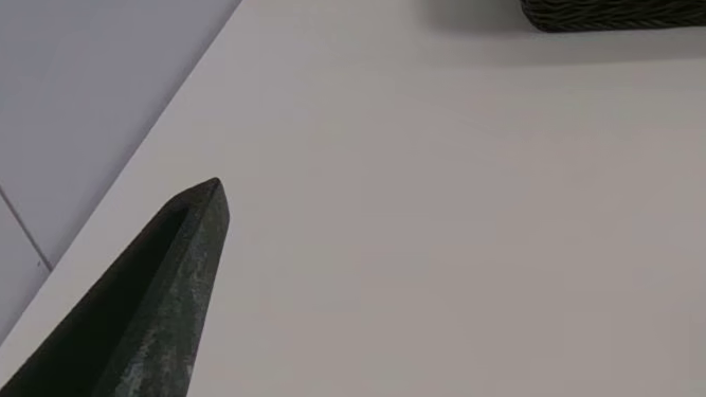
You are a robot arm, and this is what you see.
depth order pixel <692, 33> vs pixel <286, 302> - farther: pixel <692, 33>
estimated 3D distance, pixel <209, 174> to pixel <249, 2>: 263 millimeters
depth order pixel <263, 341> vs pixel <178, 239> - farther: pixel <263, 341>
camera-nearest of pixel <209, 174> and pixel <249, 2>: pixel <209, 174>
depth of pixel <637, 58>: 445 millimeters
